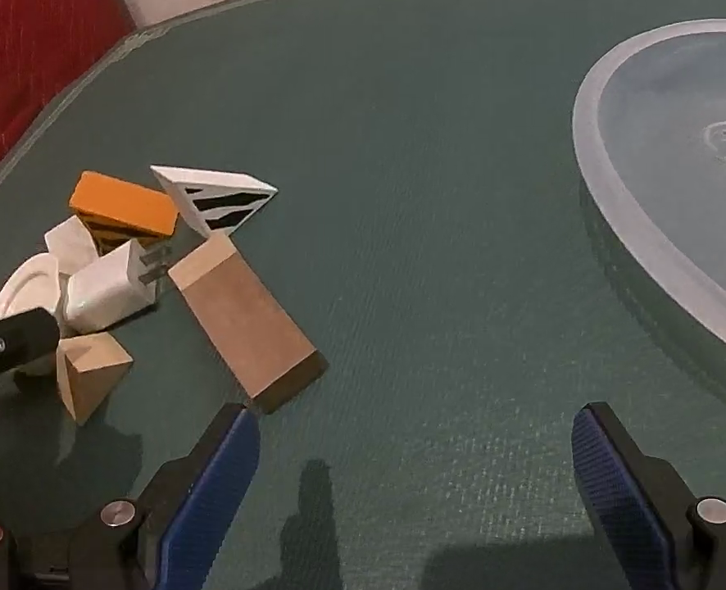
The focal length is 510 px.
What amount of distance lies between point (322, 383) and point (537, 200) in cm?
10.9

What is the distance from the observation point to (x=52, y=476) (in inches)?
6.72

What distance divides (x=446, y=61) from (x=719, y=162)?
170 millimetres

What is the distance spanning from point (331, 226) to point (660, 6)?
0.945 ft

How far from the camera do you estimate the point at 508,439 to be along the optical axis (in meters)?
0.135

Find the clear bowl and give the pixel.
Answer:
[596,90]

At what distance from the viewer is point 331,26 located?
1.183 feet

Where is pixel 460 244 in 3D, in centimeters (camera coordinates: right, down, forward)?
(3.6, -1.9, 18.6)

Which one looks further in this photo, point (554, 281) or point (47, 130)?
point (47, 130)

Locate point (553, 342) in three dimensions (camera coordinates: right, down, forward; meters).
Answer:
(0.059, 0.016, 0.150)

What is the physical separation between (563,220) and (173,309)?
0.541ft

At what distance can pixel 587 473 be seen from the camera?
0.094 m

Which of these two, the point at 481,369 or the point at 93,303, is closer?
the point at 481,369

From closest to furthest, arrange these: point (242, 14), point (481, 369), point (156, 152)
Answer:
point (481, 369) < point (156, 152) < point (242, 14)

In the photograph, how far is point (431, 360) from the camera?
15.9 centimetres

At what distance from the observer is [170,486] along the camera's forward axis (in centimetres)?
8.2

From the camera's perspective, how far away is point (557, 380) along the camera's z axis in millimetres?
142

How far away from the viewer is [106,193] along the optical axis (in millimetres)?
233
